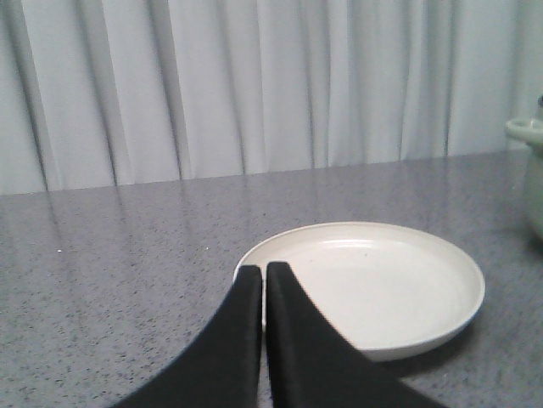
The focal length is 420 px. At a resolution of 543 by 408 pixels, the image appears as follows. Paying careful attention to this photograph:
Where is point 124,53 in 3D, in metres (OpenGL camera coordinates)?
(-0.230, 0.227, -0.718)

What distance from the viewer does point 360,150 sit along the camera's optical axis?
0.78 metres

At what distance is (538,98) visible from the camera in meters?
0.75

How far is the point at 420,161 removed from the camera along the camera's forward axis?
75.8cm

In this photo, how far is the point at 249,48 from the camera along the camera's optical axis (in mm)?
731

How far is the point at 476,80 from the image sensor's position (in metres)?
0.72

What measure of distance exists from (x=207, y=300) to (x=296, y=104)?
459 millimetres

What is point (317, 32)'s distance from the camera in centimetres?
72.7

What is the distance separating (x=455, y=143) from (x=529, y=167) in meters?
0.38

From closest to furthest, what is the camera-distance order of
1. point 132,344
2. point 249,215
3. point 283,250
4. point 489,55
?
point 132,344 → point 283,250 → point 249,215 → point 489,55

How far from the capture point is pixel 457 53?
0.72 meters

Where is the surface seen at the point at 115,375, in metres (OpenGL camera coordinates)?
(-0.101, -0.132, -0.297)

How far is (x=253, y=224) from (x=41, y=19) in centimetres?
51.2

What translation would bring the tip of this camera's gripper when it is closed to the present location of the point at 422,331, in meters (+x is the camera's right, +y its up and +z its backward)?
(0.116, -0.072, -0.180)

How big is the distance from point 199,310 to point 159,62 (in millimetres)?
510

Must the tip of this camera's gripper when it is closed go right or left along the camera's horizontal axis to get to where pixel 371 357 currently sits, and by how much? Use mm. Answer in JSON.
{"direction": "right", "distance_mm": 69}

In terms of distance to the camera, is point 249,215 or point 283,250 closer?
point 283,250

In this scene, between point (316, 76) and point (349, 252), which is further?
point (316, 76)

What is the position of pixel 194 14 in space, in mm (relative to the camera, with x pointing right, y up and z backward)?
(-107, 287, -700)

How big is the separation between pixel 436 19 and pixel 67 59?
2.074ft

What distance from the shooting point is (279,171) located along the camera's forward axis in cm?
78.5

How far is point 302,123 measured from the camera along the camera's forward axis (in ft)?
2.49

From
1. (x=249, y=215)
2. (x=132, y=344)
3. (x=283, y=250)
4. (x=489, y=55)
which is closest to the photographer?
(x=132, y=344)

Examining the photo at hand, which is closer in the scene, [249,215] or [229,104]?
[249,215]

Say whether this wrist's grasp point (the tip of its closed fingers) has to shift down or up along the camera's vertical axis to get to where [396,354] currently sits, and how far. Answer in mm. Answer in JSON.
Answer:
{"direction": "down", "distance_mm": 73}

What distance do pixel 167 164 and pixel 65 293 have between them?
397mm

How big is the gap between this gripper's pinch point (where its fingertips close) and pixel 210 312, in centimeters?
25.5
